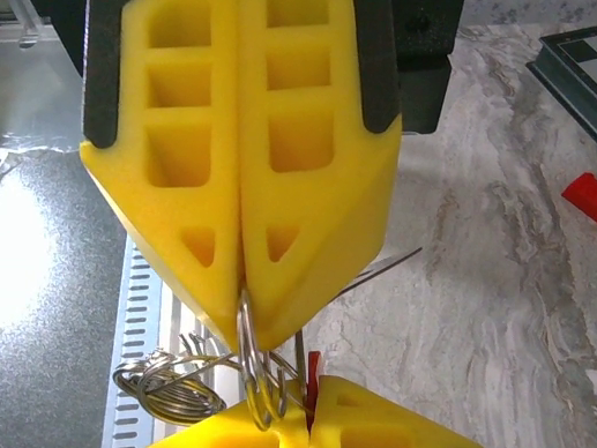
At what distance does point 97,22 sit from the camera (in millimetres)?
76

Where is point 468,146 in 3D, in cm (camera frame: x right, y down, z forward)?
(20.3, -9.3, 53.8)

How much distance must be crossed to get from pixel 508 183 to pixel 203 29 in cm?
49.9

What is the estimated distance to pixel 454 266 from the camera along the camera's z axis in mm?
448

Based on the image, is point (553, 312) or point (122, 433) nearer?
point (122, 433)

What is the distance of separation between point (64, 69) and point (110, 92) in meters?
0.622

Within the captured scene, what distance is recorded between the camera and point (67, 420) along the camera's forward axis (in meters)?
0.363

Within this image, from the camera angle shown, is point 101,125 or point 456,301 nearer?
point 101,125

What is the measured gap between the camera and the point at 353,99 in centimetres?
7.1

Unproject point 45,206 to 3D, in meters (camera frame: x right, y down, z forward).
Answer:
(-0.268, -0.019, 0.479)

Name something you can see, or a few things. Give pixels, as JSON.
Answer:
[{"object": "tiny red key", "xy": [312, 376]}, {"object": "keyring", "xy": [259, 378]}]

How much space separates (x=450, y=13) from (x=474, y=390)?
350 mm

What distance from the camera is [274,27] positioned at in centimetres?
8.0

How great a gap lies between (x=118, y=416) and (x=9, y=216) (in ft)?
0.819

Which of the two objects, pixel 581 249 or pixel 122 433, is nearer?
pixel 122 433

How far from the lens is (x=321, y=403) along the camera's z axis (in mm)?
79

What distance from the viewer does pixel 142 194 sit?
6.8 cm

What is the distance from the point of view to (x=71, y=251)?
45.0 centimetres
